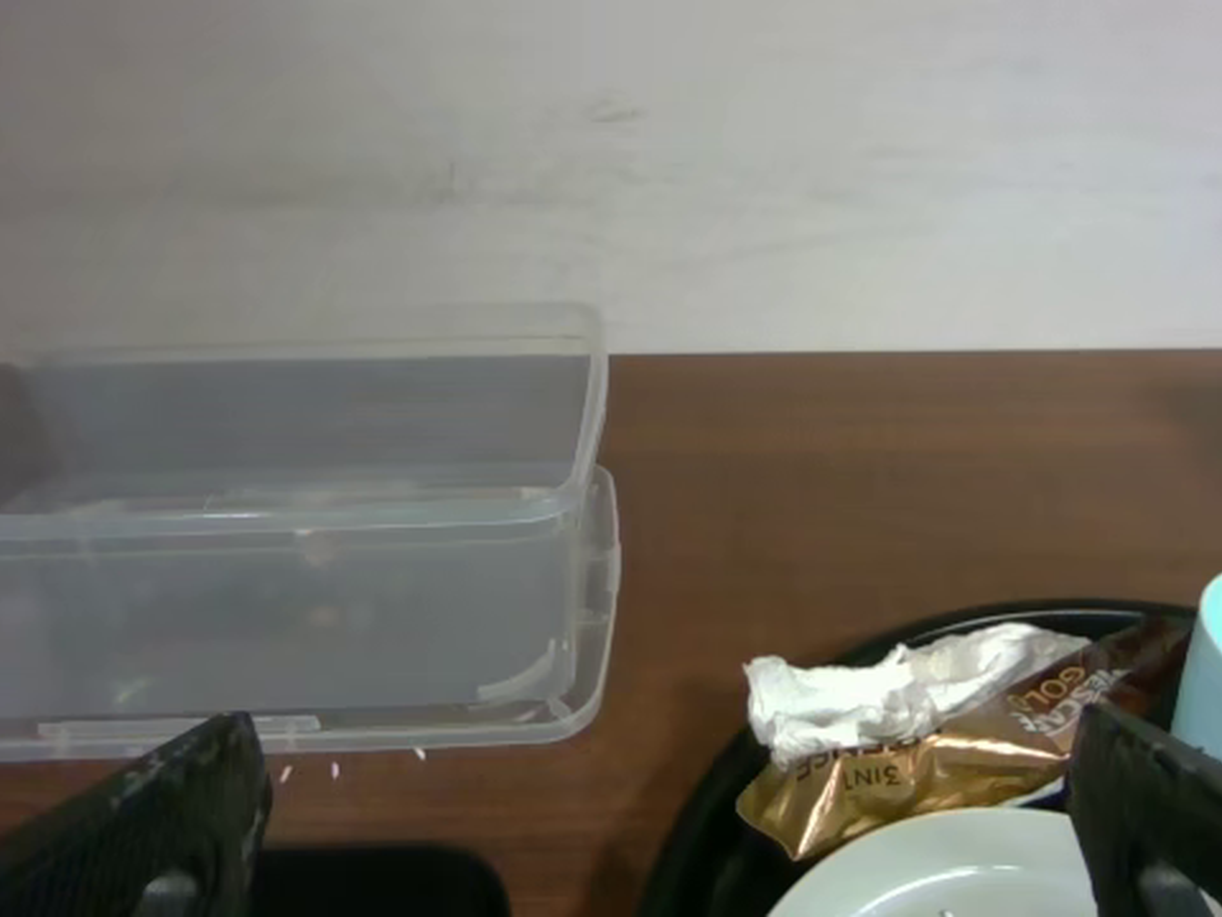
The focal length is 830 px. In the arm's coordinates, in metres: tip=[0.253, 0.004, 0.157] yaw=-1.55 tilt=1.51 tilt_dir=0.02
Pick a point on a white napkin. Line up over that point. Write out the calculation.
White napkin: at (821, 709)
Spot straight below the gripper: below the picture
Offset right in the picture ≈ 0.048 m
Offset up in the picture ≈ 0.132 m
Picture right, in the arm's axes = (cos(yaw), sin(yaw)) = (cos(-1.55), sin(-1.55)) = (0.021, -1.000)
Picture up, in the arm's axes = (-sin(yaw), cos(yaw)) = (1.000, 0.021)
Move = offset right * picture right + offset up * picture up = 0.048 * (0.021, -1.000) + 0.132 * (1.000, 0.021) = (0.133, -0.045) m
Target = tip + move = (0.253, 0.004) + (0.133, -0.045) = (0.386, -0.041) m
Distance to move = sqrt(0.133^2 + (-0.045)^2) = 0.140 m
Lined up to begin with (within 0.02 m)? 0.140 >= 0.02, so no
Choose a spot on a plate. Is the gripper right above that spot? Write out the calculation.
Plate: at (968, 862)
Spot straight below the gripper: below the picture
Offset right in the picture ≈ 0.089 m
Offset up in the picture ≈ 0.091 m
Picture right, in the arm's axes = (cos(yaw), sin(yaw)) = (cos(-1.55), sin(-1.55)) = (0.021, -1.000)
Picture up, in the arm's axes = (-sin(yaw), cos(yaw)) = (1.000, 0.021)
Move = offset right * picture right + offset up * picture up = 0.089 * (0.021, -1.000) + 0.091 * (1.000, 0.021) = (0.093, -0.087) m
Target = tip + move = (0.253, 0.004) + (0.093, -0.087) = (0.346, -0.083) m
Distance to move = sqrt(0.093^2 + (-0.087)^2) = 0.127 m
Lined up (within 0.02 m)? 0.127 >= 0.02, so no
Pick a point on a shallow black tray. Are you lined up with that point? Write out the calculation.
Shallow black tray: at (726, 874)
Spot straight below the gripper: below the picture
Offset right in the picture ≈ 0.016 m
Offset up in the picture ≈ 0.091 m
Picture right, in the arm's axes = (cos(yaw), sin(yaw)) = (cos(-1.55), sin(-1.55)) = (0.021, -1.000)
Picture up, in the arm's axes = (-sin(yaw), cos(yaw)) = (1.000, 0.021)
Move = offset right * picture right + offset up * picture up = 0.016 * (0.021, -1.000) + 0.091 * (1.000, 0.021) = (0.091, -0.014) m
Target = tip + move = (0.253, 0.004) + (0.091, -0.014) = (0.344, -0.010) m
Distance to move = sqrt(0.091^2 + (-0.014)^2) = 0.092 m
Lined up (within 0.02 m)? 0.092 >= 0.02, so no
